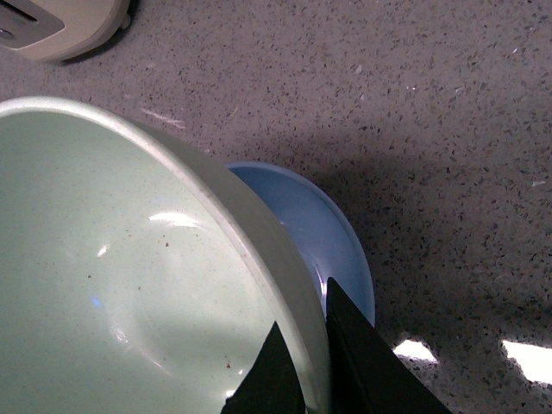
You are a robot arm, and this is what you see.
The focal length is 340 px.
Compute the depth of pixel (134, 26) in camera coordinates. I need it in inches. about 12 inches
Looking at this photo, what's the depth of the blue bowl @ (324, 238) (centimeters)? about 19 centimeters
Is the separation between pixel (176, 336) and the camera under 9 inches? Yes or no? yes
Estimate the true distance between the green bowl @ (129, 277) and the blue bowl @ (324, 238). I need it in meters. about 0.10 meters
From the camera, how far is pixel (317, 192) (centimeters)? about 19 centimeters
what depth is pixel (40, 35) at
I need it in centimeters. about 28 centimeters
